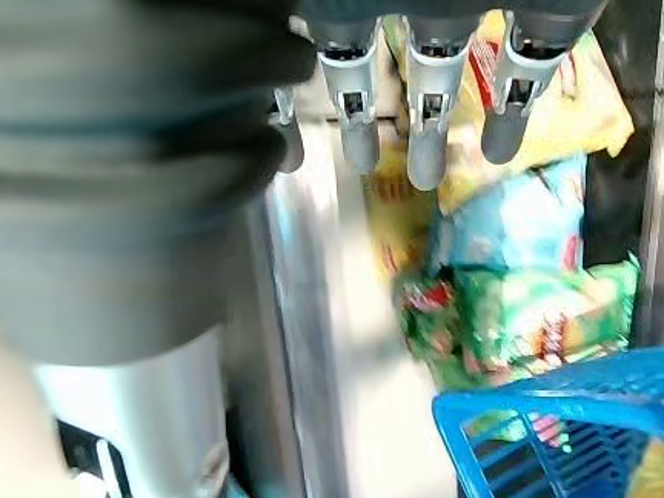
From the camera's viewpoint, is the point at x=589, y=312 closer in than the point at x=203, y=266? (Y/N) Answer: N.
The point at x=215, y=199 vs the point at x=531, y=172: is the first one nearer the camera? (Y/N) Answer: Y.
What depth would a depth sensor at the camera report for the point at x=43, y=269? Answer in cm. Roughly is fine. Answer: Roughly 6 cm.
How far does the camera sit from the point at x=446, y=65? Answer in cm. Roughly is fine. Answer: Roughly 15 cm.
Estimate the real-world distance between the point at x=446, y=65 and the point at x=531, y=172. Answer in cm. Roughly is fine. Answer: Roughly 36 cm.
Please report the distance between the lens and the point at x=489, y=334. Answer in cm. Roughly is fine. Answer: Roughly 47 cm.
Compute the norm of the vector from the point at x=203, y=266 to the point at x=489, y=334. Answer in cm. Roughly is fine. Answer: Roughly 44 cm.
